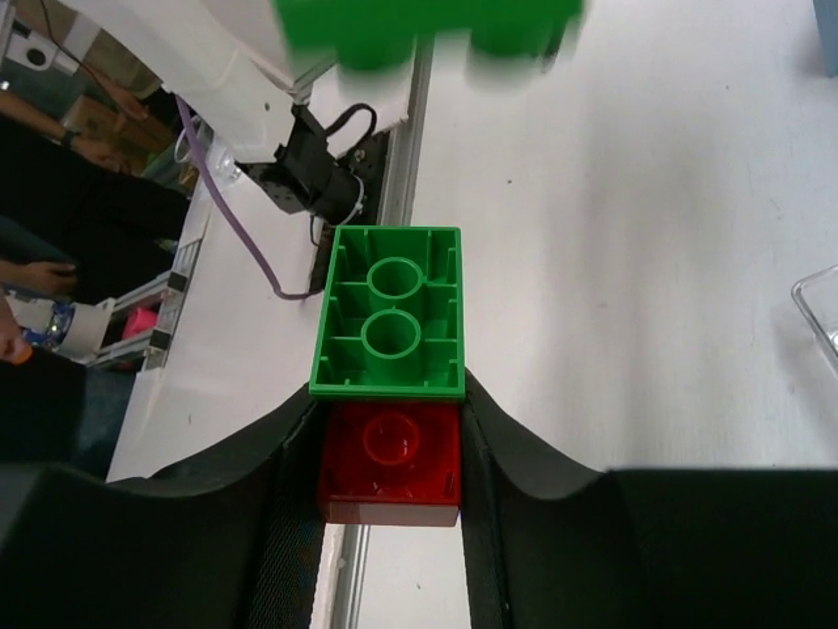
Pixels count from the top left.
the red lego depth estimate (inches): 4.4
measured distance the red lego @ (390, 455) to the green brick @ (390, 317) (inches): 1.2
the green brick @ (390, 317) width (real) (inches): 1.2
